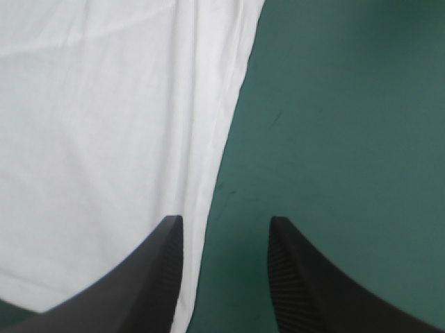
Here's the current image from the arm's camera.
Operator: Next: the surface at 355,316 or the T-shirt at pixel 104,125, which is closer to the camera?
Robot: the surface at 355,316
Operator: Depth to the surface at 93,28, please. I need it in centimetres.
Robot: about 34.7 cm
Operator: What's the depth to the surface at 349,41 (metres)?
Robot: about 0.324 m
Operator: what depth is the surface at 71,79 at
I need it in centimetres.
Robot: about 33.4 cm
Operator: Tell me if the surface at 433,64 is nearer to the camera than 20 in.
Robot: yep
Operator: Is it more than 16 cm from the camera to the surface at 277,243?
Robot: nope
